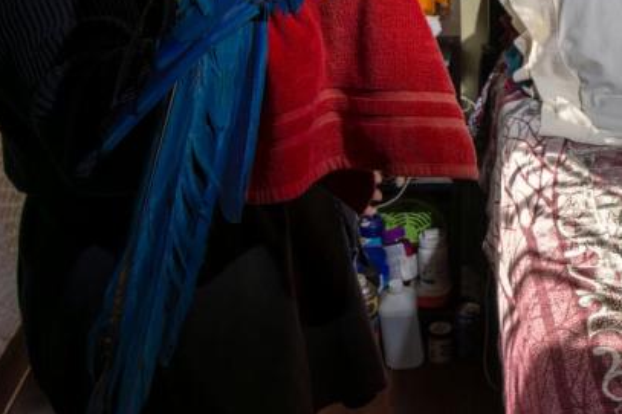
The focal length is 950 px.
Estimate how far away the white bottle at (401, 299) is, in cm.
225.6
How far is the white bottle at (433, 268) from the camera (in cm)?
232.0
